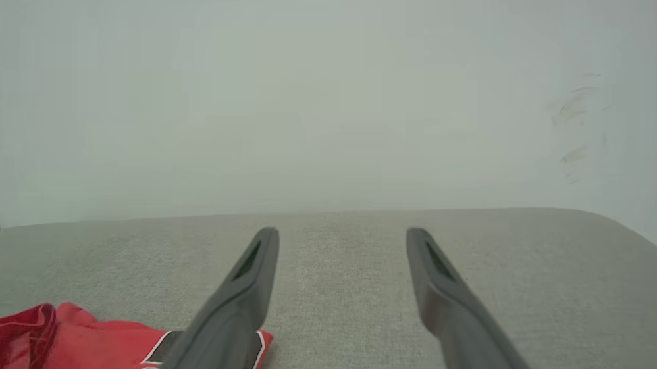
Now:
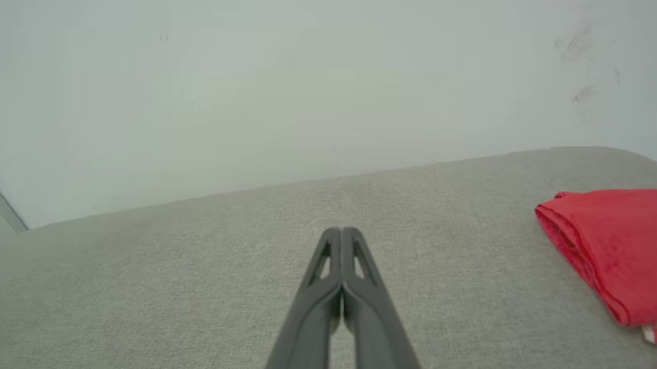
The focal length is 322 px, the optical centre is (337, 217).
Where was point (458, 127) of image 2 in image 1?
[449, 174]
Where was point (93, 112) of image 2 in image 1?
[85, 117]
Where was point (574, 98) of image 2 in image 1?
[562, 159]
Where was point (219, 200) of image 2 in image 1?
[202, 225]
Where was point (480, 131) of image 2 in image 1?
[471, 180]
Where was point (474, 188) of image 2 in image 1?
[462, 244]
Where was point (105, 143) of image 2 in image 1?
[92, 148]
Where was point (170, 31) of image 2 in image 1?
[174, 48]
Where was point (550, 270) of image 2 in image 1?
[532, 345]
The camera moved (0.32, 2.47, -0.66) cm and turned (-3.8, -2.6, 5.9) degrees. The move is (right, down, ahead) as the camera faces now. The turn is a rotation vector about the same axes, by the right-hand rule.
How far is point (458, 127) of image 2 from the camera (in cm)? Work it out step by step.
Same point in image 1: (449, 174)
Lens distortion: small
With the camera's turn undone = (449, 174) rotated by (3.8, 2.6, -5.9) degrees = (461, 139)
Shift in y = 139 - 127 = 12 px
Pixels from centre = 139 - 217 = -78 px
Depth = (focal length * move down - pixels from centre * move ahead) / shift = (322 * 2.47 - (-78) * (-0.66)) / 12 = (795.34 - 51.48) / 12 = 743.86 / 12 = 62.0 cm
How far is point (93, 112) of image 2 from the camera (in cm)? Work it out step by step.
Same point in image 1: (85, 117)
Lens distortion: too large to triangulate
Depth by eye: about 68.4 cm
